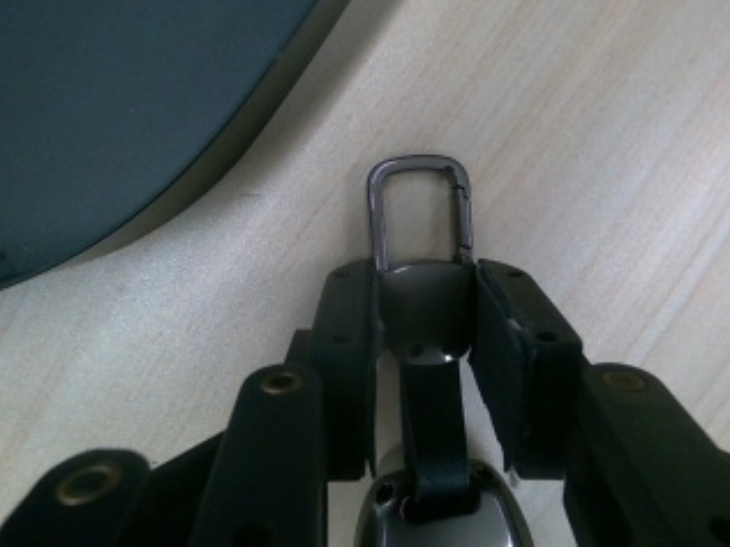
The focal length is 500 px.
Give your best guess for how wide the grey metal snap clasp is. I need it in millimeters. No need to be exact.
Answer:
21 millimeters
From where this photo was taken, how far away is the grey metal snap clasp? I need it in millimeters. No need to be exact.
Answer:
108 millimeters
